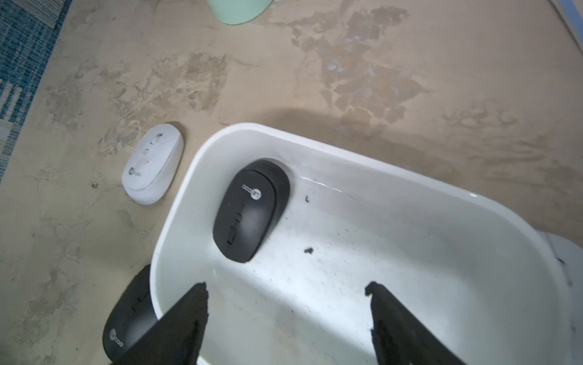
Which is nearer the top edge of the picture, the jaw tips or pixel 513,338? The jaw tips are closer to the top edge than pixel 513,338.
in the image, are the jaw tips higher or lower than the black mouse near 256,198 In the image, the jaw tips appear lower than the black mouse near 256,198.
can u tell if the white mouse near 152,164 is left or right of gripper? I'd say left.
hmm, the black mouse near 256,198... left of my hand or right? Left for the black mouse near 256,198.
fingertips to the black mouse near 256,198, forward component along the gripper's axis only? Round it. 0.10m or so.
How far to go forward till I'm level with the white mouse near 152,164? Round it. I'd say 0.16m.
